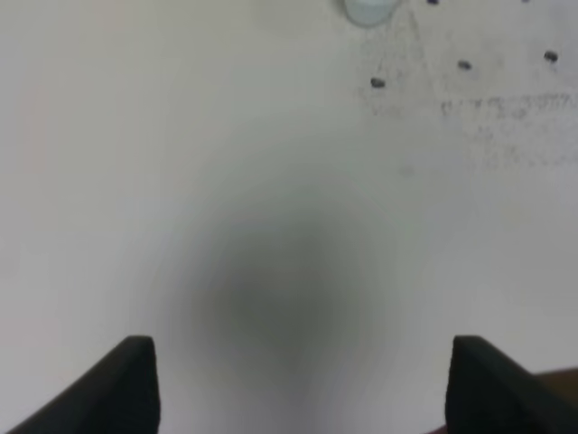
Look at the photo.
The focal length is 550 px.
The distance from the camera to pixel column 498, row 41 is 445 millimetres.
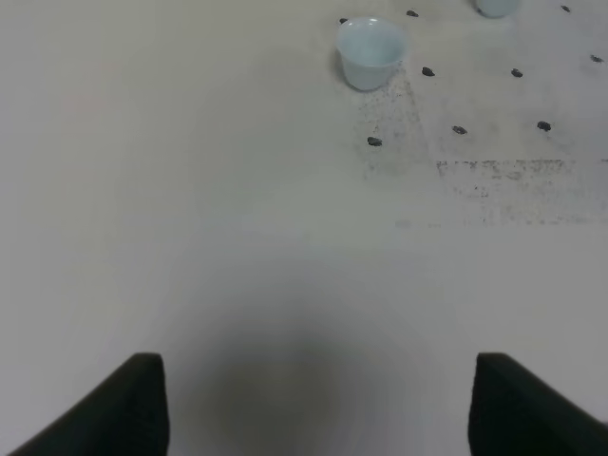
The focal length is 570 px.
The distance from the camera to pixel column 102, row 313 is 351 millimetres.
